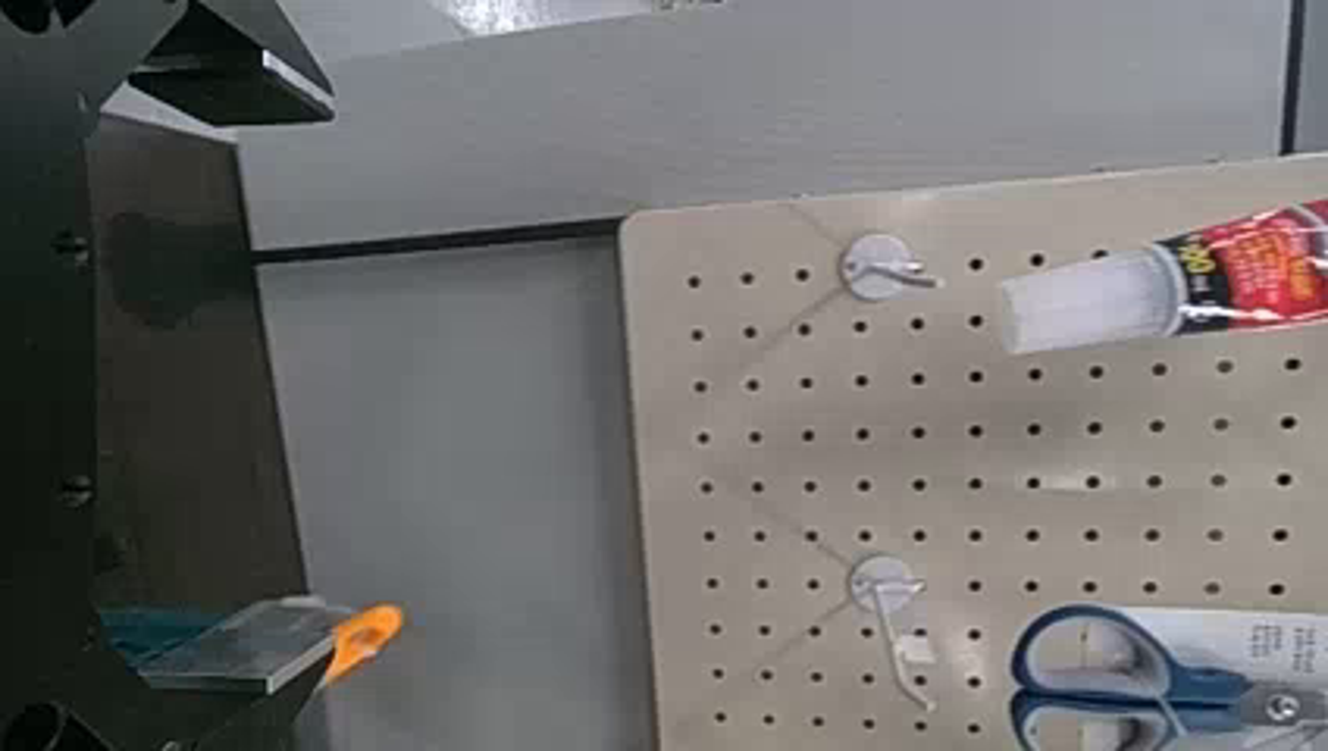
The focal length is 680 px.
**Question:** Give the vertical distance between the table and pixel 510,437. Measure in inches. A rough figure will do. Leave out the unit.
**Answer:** 0

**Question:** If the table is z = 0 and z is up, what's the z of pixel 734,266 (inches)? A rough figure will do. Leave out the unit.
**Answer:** 1

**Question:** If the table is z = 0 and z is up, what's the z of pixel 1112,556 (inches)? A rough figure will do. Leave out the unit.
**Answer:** 1

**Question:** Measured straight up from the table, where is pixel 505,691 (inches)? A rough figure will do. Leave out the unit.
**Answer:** 0

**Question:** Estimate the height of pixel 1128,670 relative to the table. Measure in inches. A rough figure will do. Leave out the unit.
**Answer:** 4

